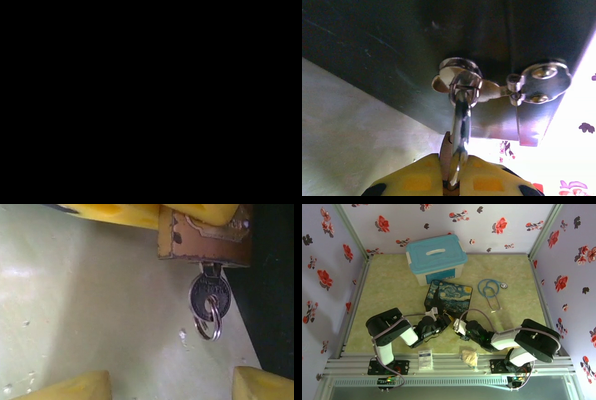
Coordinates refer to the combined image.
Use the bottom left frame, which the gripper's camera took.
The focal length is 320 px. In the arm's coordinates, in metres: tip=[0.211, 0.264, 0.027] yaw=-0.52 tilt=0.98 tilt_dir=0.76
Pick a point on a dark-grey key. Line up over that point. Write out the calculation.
Dark-grey key: at (210, 296)
Going straight down, the gripper lands at: (153, 390)
Gap right in the image ≈ 0.012 m
Gap up in the image ≈ 0.026 m
Image right, in the arm's axes = (cos(yaw), sin(yaw)) = (cos(-0.52), sin(-0.52)) = (0.868, -0.497)
Image up, in the arm's axes = (-sin(yaw), cos(yaw)) = (0.497, 0.868)
Move = gap right * image right + gap up * image up = 0.012 * (0.868, -0.497) + 0.026 * (0.497, 0.868) = (0.023, 0.017) m
New position = tip + move = (0.211, 0.264) + (0.023, 0.017) = (0.234, 0.281) m
Distance to move = sqrt(0.023^2 + 0.017^2) = 0.029 m
Lined up to begin with (within 0.02 m)? 0.029 >= 0.02, so no
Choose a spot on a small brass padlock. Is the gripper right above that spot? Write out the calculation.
Small brass padlock: at (205, 240)
Going straight down, the gripper lands at: (153, 390)
Gap right in the image ≈ -0.001 m
Gap up in the image ≈ 0.033 m
Image right, in the arm's axes = (cos(yaw), sin(yaw)) = (cos(-0.52), sin(-0.52)) = (0.868, -0.497)
Image up, in the arm's axes = (-sin(yaw), cos(yaw)) = (0.497, 0.868)
Move = gap right * image right + gap up * image up = -0.001 * (0.868, -0.497) + 0.033 * (0.497, 0.868) = (0.016, 0.029) m
New position = tip + move = (0.211, 0.264) + (0.016, 0.029) = (0.227, 0.293) m
Distance to move = sqrt(0.016^2 + 0.029^2) = 0.033 m
Lined up (within 0.02 m)? 0.033 >= 0.02, so no
